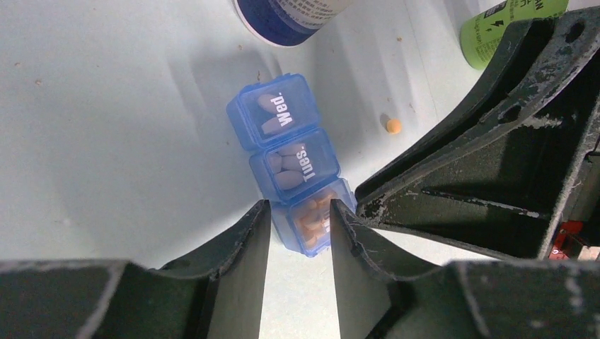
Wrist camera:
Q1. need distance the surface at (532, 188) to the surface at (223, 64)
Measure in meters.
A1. approx. 0.155 m

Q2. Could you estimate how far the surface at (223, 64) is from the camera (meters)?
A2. approx. 0.156 m

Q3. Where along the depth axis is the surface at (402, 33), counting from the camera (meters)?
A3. approx. 0.237 m

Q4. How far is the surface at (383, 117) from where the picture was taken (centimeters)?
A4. approx. 21.6 cm

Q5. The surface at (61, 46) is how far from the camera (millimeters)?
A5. approx. 120 mm

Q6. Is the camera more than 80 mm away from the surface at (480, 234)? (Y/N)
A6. Y

